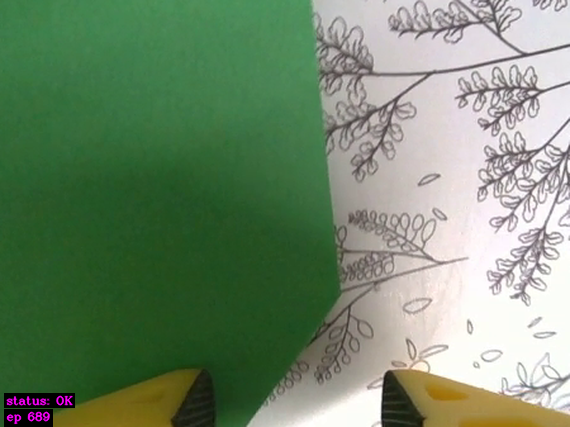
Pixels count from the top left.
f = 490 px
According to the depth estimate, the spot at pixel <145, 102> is 3.4 in from the camera.
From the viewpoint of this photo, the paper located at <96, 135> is 3.4 in away.
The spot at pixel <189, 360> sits 3.8 in from the camera.
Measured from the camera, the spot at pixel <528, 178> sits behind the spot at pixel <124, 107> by 0.8 in.
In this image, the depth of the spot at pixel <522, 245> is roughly 4.3 in.
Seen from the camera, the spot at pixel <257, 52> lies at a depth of 3.5 in.
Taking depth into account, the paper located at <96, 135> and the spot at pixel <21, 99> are 0.5 in apart.
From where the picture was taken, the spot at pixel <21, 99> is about 3.2 in away.
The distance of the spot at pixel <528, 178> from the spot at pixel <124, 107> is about 3.3 in.
